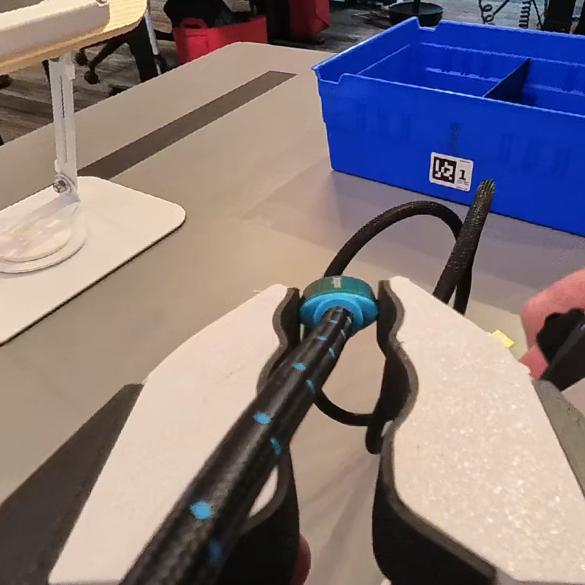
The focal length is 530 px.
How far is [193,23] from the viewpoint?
2876 millimetres

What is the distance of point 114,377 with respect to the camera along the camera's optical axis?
358mm

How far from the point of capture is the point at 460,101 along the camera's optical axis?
1.407 ft

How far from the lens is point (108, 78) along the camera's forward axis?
123.89 inches

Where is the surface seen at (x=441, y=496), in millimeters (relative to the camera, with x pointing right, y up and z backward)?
(21, -28, -69)

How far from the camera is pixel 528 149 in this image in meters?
0.419

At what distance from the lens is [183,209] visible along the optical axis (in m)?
0.518

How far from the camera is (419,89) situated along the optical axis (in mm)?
446

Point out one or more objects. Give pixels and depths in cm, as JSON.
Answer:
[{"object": "blue divided bin", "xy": [497, 125], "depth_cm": 42.2}, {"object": "grey table", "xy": [184, 139], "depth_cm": 65.8}, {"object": "white stand", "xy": [21, 247], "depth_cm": 47.2}]

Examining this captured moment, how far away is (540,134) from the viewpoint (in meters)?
0.407

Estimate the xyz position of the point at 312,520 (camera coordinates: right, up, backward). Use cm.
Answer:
(1.2, -11.8, -26.3)
